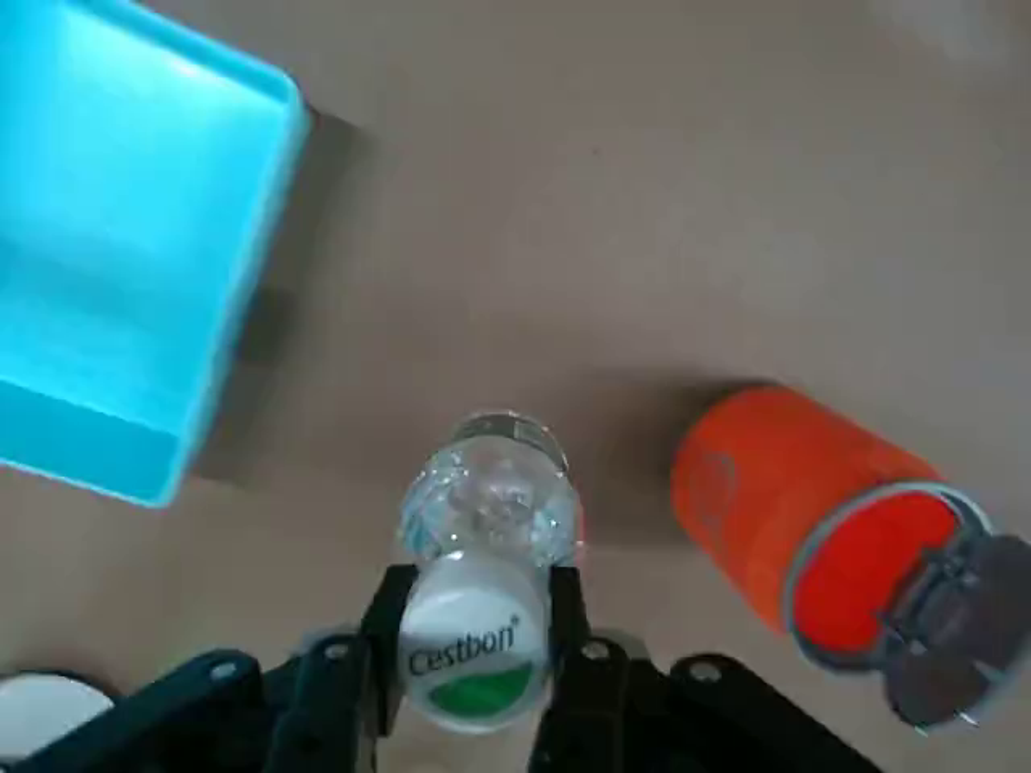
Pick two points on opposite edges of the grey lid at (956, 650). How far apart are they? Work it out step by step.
Real span ≈ 11.2 cm
Edges: (956, 543), (956, 717)
Span in pixels = 717 − 543 = 174 px
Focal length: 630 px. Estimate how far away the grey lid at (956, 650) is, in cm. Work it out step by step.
Distance from the camera = focal length × real span ÷ span in pixels = 630 × 11.2 ÷ 174 = 40.6 cm
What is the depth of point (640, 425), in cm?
60.8
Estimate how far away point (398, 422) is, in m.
0.570
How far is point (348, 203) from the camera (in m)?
0.504
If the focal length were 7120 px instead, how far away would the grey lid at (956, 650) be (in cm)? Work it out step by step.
Distance from the camera = focal length × real span ÷ span in pixels = 7120 × 11.2 ÷ 174 = 458.3 cm
